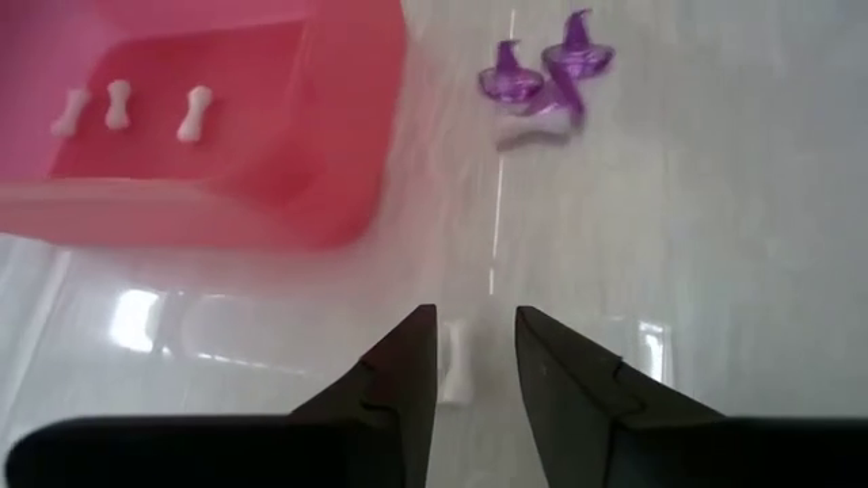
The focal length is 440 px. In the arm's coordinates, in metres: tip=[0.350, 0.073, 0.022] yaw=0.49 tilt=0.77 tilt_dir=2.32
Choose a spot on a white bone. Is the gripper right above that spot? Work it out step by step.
White bone: at (455, 365)
Going straight down, the gripper lands at: (492, 342)
Error right in the image ≈ -0.012 m
Error up in the image ≈ -0.006 m
Image right, in the arm's axes = (cos(yaw), sin(yaw)) = (cos(0.49), sin(0.49)) = (0.882, 0.471)
Image up, in the arm's axes = (-sin(yaw), cos(yaw)) = (-0.471, 0.882)
Move = error right × image right + error up × image up = -0.012 × (0.882, 0.471) + (-0.006) × (-0.471, 0.882) = (-0.008, -0.011) m
Goal = tip + move = (0.350, 0.073) + (-0.008, -0.011) = (0.342, 0.062) m
Length of the move = √((-0.008)² + (-0.011)²) = 0.014 m
Lined up (within 0.02 m)? 0.014 < 0.02, so yes
